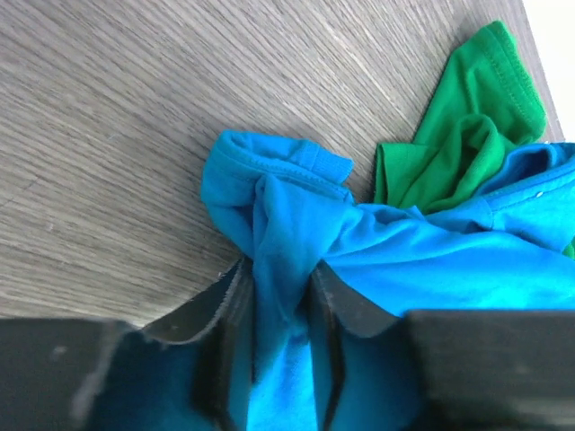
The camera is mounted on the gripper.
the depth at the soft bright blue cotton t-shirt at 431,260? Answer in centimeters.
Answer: Roughly 16.2cm
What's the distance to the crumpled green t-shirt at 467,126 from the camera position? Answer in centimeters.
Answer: Roughly 19.0cm
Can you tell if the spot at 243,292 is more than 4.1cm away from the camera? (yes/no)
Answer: Yes
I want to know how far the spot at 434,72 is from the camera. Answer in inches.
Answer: Roughly 7.4in
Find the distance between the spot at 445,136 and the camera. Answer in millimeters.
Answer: Roughly 195mm
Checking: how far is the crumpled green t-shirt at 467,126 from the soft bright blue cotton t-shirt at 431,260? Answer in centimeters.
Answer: Roughly 8.2cm
